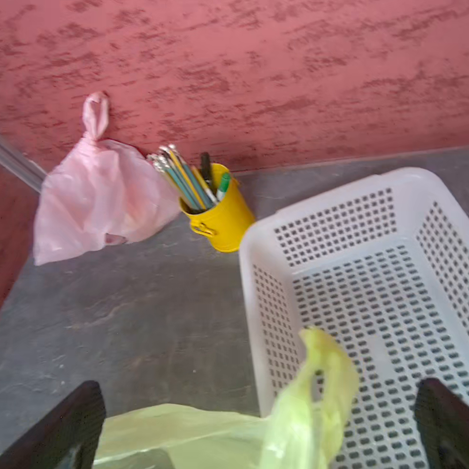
end effector tip to the yellow pencil cup distance = 41.8 centimeters
end effector tip to the white perforated basket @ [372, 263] distance = 41.2 centimeters
